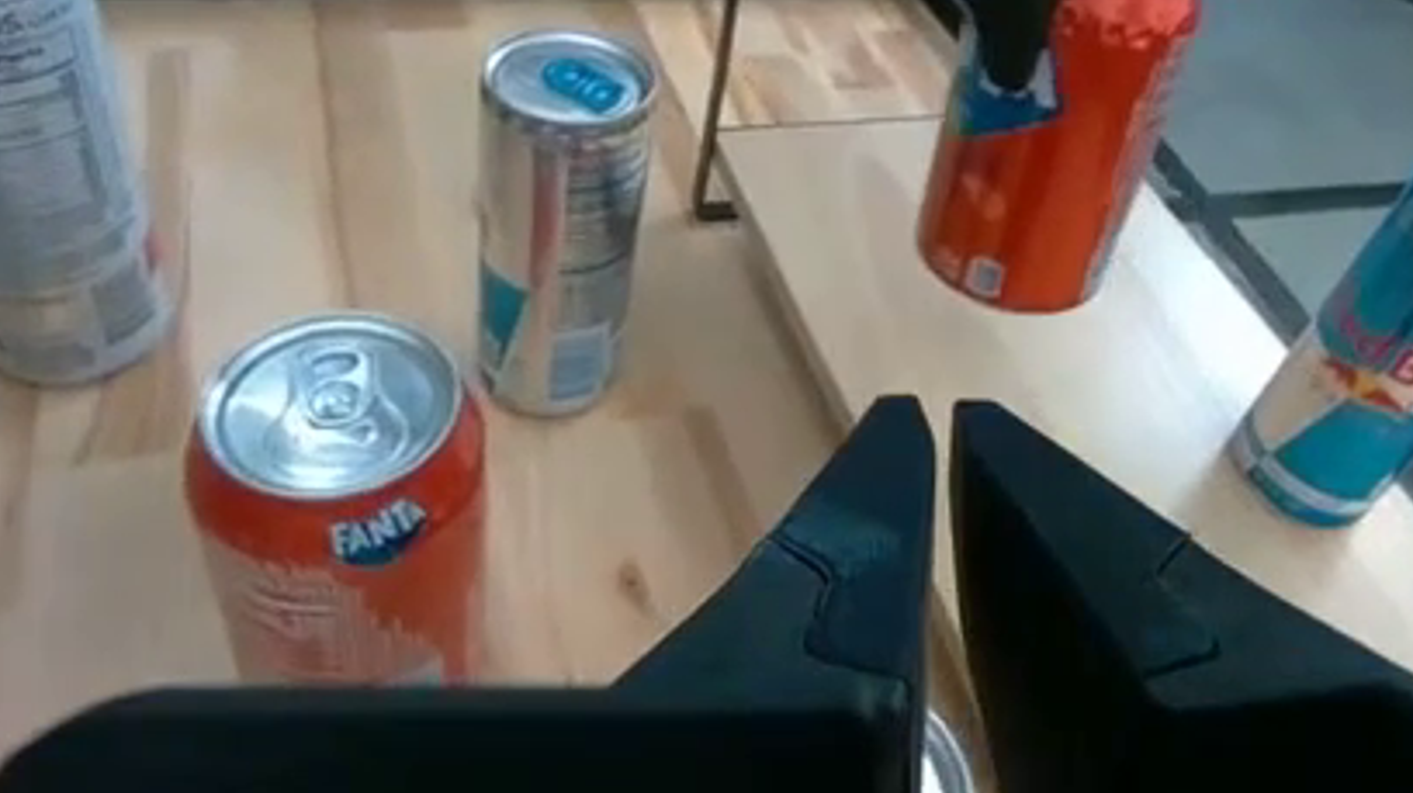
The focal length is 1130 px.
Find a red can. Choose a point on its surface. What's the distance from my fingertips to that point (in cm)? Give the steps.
Where the fingertips would meet: at (964, 457), depth ≈ 10.9 cm
Red can: at (1044, 154), depth ≈ 33.4 cm
Ahead = object depth − fingertip depth = 33.4 − 10.9 = 22.5 cm
Right of the fingertips ≈ 4.5 cm
Down from the fingertips ≈ -5.1 cm
Straight-line distance = √(ahead² + right² + down²) = √(22.5² + 4.5² + (-5.1)²) = 23.5 cm
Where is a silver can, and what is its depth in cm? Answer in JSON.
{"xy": [566, 84], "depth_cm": 34.1}
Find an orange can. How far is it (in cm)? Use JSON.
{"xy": [334, 451], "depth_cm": 24.5}
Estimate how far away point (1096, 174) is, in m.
0.337
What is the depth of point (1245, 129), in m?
2.428
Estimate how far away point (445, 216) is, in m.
0.479
